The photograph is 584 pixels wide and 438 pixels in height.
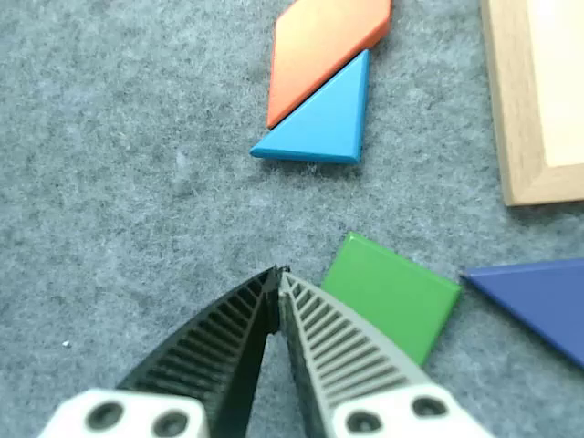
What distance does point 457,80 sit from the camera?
0.127m

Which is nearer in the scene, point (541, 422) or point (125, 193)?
point (541, 422)

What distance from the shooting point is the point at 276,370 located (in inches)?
5.24

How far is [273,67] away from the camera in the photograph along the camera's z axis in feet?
0.427

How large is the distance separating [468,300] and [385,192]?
40 mm

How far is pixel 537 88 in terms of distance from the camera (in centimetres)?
11.4

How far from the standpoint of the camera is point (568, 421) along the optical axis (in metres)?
0.117

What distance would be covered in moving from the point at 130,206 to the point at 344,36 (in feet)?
0.296

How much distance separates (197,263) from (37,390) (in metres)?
0.076

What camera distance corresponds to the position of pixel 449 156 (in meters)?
0.126

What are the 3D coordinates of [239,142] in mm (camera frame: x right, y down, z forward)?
(-17, -26, 138)

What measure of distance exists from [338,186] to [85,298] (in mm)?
97

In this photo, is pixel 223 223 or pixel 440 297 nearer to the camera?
pixel 440 297

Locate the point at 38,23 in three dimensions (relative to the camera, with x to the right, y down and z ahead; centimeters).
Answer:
(-9.6, -7.4, 15.5)

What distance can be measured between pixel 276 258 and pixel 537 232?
0.258 feet

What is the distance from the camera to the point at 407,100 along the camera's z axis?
0.129m

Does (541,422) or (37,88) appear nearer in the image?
(541,422)

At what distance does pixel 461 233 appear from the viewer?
125mm

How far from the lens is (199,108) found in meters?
0.141

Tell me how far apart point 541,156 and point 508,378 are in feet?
0.210

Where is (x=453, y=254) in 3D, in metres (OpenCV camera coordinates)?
(0.049, 0.011, 0.125)
